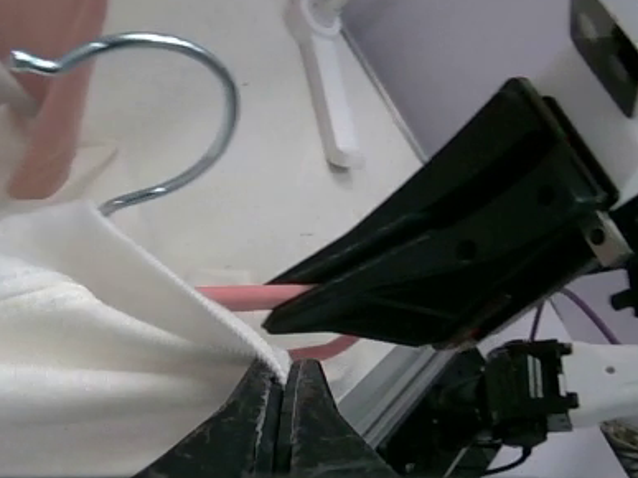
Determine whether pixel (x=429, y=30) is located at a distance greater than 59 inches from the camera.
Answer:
nope
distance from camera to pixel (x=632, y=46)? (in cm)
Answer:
19.6 centimetres
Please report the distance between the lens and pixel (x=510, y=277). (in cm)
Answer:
24.7 centimetres
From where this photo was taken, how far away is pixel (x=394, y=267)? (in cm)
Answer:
24.1 centimetres
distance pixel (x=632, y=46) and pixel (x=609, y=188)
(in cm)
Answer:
5.3 centimetres
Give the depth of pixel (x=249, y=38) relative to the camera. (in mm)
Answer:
684 millimetres
